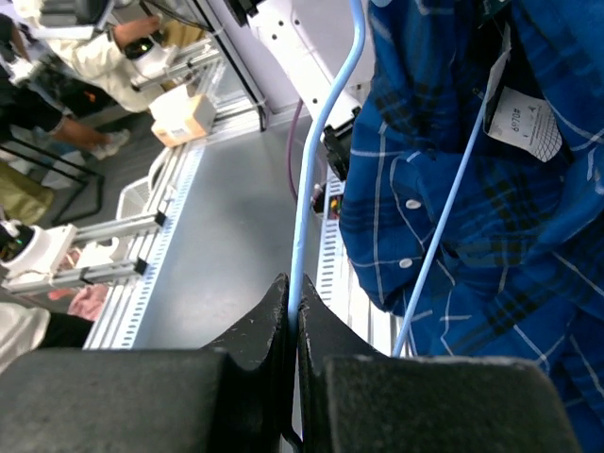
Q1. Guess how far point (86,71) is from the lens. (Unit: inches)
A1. I'd estimate 50.5 in.

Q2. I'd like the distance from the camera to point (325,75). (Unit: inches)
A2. About 19.0 in.

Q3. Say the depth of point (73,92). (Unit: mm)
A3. The depth is 2910 mm.

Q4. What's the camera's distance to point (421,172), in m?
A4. About 0.242 m.

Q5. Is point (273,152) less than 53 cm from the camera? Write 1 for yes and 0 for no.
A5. 0

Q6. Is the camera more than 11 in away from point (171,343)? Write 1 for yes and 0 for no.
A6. 1

